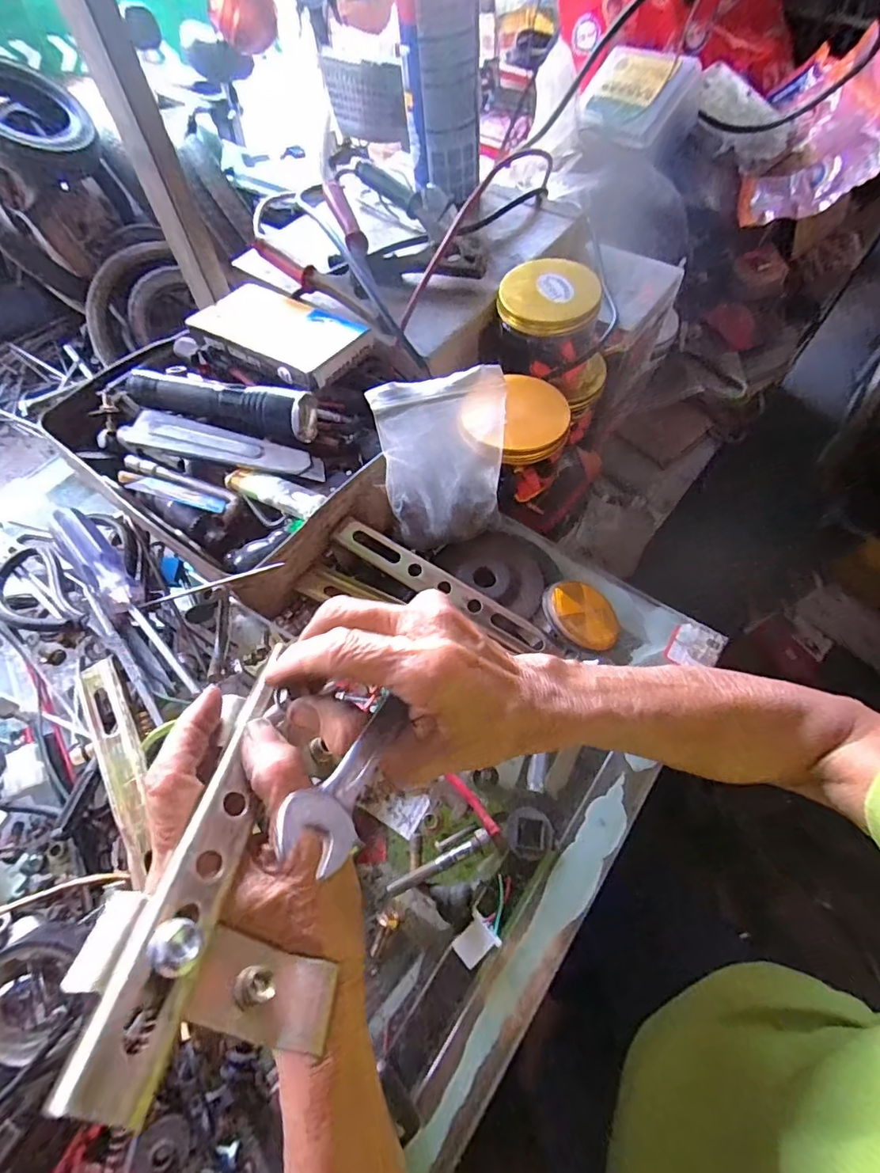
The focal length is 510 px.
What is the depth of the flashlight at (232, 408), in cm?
38.1
